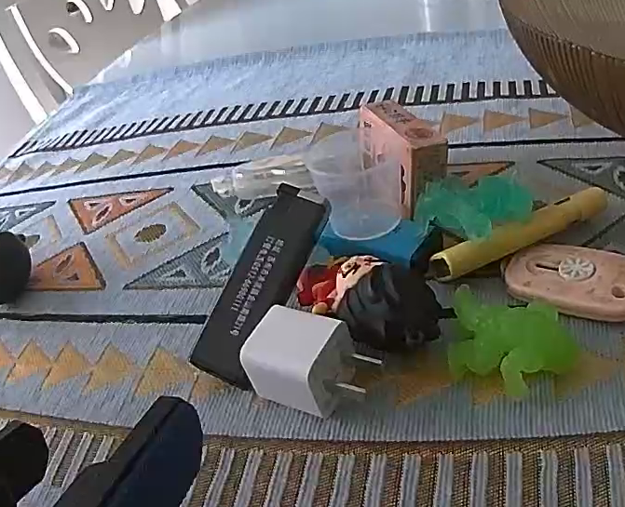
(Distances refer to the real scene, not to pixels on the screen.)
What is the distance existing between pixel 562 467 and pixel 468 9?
1.562ft

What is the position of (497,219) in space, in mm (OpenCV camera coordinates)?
(72, -13, 214)

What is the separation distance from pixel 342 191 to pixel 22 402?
17.1cm

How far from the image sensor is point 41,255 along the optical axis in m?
0.320

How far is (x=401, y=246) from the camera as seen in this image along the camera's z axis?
9.11 inches

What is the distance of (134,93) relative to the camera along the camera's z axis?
1.651ft

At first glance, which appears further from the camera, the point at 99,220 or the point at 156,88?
the point at 156,88

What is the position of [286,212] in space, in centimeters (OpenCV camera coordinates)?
(-1.0, -1.6, 22.6)

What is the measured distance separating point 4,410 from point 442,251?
205mm

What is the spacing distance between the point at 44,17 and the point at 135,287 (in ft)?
2.041

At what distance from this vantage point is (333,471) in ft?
0.566

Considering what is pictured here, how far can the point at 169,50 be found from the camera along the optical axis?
594 mm

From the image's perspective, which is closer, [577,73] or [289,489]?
[289,489]

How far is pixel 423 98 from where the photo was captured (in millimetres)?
363

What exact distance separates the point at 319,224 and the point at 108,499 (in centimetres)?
15.5

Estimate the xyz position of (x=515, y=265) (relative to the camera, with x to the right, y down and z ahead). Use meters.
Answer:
(0.078, 0.005, 0.212)

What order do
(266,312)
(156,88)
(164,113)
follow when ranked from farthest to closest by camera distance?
(156,88)
(164,113)
(266,312)

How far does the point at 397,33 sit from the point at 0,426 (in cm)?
43.4

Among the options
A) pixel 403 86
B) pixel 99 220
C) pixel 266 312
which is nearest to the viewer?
pixel 266 312

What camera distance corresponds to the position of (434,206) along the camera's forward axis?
0.230 m

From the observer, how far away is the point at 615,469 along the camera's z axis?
0.144m

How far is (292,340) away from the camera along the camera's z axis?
185 mm

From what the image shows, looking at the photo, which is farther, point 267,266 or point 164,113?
point 164,113
